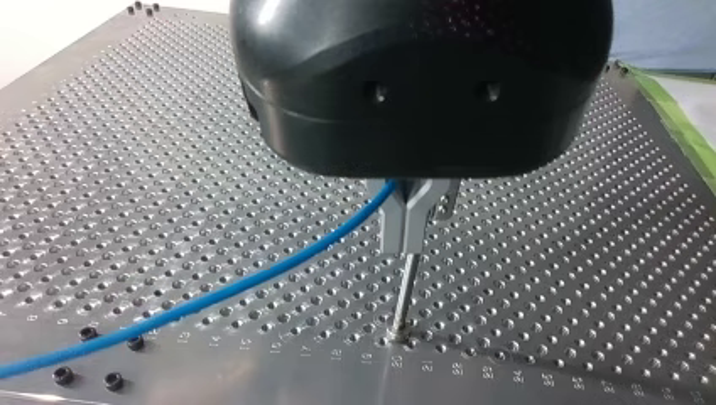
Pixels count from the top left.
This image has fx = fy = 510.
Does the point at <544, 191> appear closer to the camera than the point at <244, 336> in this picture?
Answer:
No.
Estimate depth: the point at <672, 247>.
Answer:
About 46.6 centimetres.
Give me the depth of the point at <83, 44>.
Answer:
About 69.7 centimetres.
